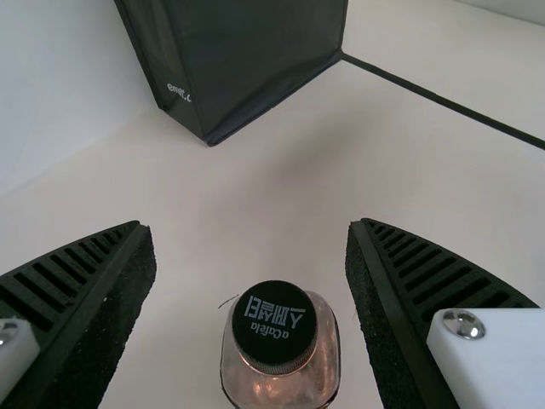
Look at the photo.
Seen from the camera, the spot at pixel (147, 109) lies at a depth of 50 centimeters.
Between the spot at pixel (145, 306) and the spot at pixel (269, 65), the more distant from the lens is the spot at pixel (269, 65).
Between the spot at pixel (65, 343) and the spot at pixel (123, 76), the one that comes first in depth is the spot at pixel (65, 343).
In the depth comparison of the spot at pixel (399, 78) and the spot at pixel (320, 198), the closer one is the spot at pixel (320, 198).
